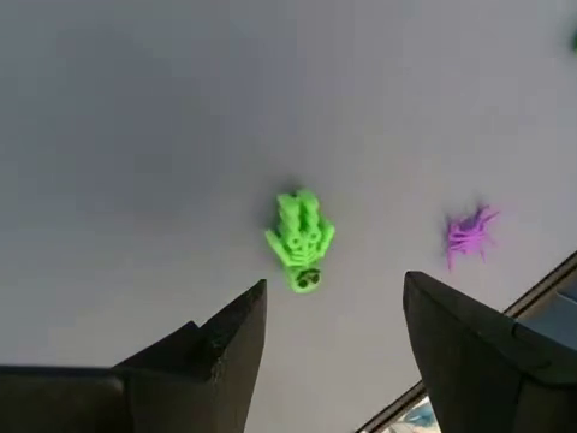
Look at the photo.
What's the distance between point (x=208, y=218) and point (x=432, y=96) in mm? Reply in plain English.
That's roughly 83 mm.
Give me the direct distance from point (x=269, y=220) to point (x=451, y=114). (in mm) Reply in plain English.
It's about 74 mm.
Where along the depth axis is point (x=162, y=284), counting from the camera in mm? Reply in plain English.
Roughly 125 mm.
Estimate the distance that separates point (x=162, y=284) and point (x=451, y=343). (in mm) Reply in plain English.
I'd say 87 mm.
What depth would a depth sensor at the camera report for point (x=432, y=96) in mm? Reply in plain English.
Approximately 129 mm.
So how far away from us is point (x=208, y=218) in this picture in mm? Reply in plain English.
Estimated at 119 mm.
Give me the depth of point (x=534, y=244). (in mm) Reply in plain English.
It's about 204 mm away.
